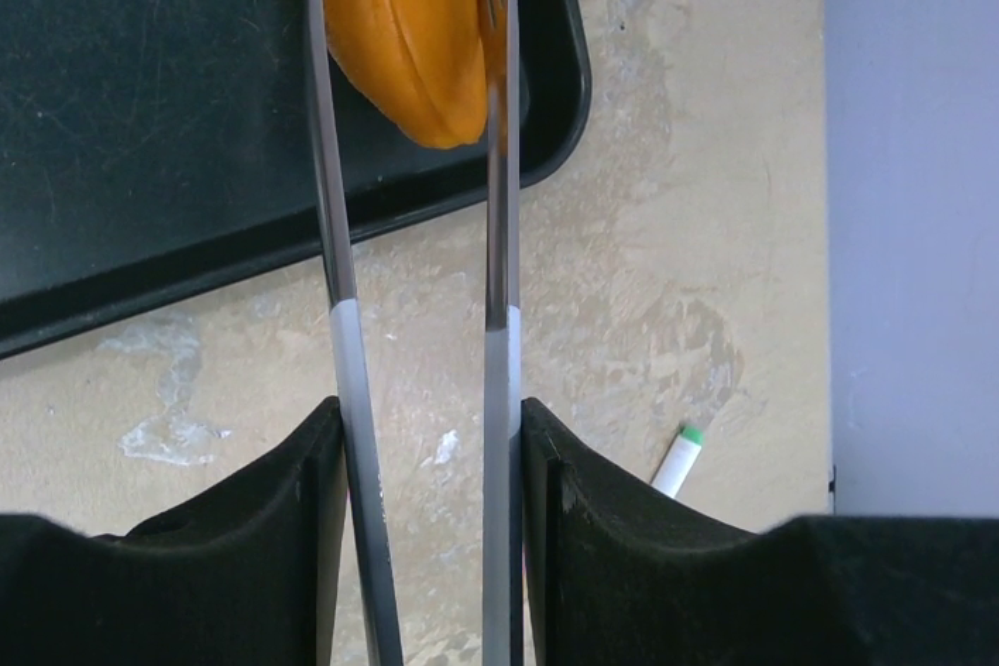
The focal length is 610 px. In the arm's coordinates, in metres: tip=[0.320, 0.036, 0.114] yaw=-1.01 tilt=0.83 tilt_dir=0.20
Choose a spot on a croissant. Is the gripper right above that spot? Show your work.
Croissant: pixel (405, 45)
Spot straight below the gripper: (345, 355)
Offset right in the picture ≈ 0.003 m
Offset up in the picture ≈ 0.095 m
Picture right, in the arm's axes = (cos(yaw), sin(yaw)) = (cos(-1.01), sin(-1.01)) = (0.532, -0.847)
Picture up, in the arm's axes = (-sin(yaw), cos(yaw)) = (0.847, 0.532)
Move = offset right × picture right + offset up × picture up = 0.003 × (0.532, -0.847) + 0.095 × (0.847, 0.532) = (0.082, 0.048) m
New position = tip + move = (0.320, 0.036) + (0.082, 0.048) = (0.402, 0.084) m
Distance to move = √(0.082² + 0.048²) = 0.095 m
Lined up (within 0.02 m)? 0.095 ≥ 0.02, so no
